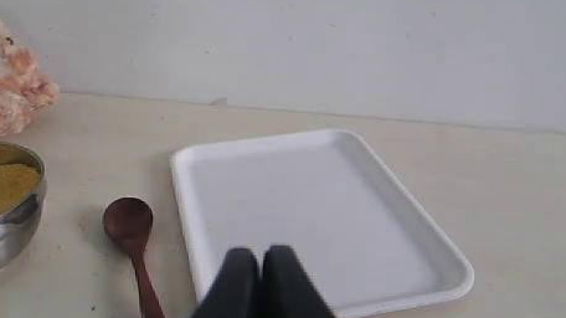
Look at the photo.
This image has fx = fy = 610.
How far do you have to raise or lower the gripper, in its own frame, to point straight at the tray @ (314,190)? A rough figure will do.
Move 0.18 m down.

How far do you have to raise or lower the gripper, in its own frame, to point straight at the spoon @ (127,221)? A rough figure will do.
Move 0.17 m down.

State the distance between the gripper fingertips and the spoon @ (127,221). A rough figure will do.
About 0.40 m.

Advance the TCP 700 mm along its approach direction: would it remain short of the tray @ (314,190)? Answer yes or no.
no

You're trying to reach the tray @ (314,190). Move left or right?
Looks like right.

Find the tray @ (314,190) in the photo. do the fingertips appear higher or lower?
In the photo, the fingertips appear lower than the tray @ (314,190).

